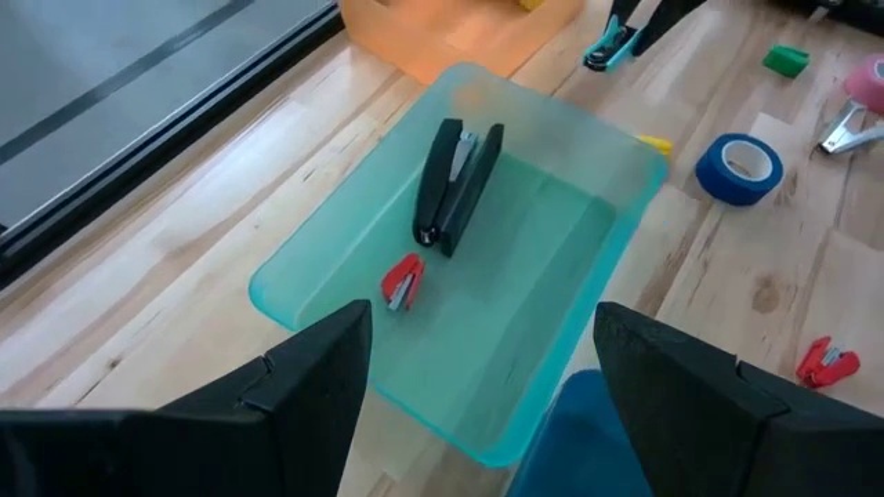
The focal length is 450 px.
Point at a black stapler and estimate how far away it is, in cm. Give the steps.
Location: (456, 171)
Endpoints: (424, 168), (479, 192)
Apparent size = sqrt((479 - 424)^2 + (192 - 168)^2) = 60 px
True size ≈ 5.0 cm
Depth = focal length * true size / apparent size = 450 * 5.0 / 60 = 37.5 cm
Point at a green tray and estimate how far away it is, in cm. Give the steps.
Location: (471, 354)
Endpoints: (376, 387), (531, 92)
Apparent size = sqrt((531 - 376)^2 + (387 - 92)^2) = 333 px
True size ≈ 25.9 cm
Depth = focal length * true size / apparent size = 450 * 25.9 / 333 = 35.0 cm
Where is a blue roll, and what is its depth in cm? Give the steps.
Location: (741, 164)
Endpoints: (712, 143), (764, 195)
Apparent size = sqrt((764 - 712)^2 + (195 - 143)^2) = 74 px
True size ≈ 6.1 cm
Depth = focal length * true size / apparent size = 450 * 6.1 / 74 = 37.1 cm
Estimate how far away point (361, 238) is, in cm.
36.4
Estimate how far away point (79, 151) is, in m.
1.462
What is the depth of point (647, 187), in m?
0.332
